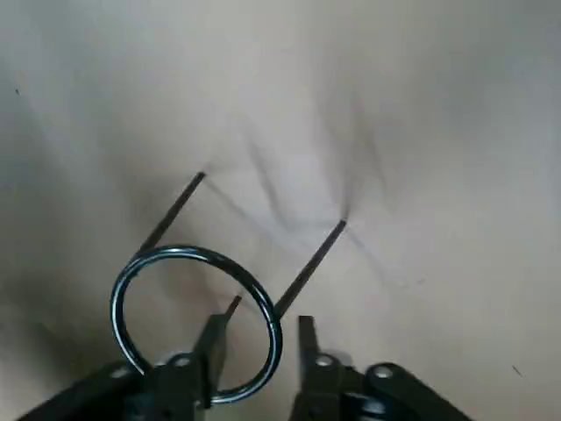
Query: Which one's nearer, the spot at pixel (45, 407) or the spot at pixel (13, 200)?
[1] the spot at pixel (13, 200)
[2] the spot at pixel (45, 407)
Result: 2
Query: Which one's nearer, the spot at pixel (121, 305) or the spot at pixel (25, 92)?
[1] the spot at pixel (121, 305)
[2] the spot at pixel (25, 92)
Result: 1
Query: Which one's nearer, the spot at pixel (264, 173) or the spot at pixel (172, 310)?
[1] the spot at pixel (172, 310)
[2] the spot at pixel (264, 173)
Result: 2
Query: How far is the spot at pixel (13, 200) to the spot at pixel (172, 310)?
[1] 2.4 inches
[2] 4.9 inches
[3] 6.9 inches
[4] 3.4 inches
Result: 3
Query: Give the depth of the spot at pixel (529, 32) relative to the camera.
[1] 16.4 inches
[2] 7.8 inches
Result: 2
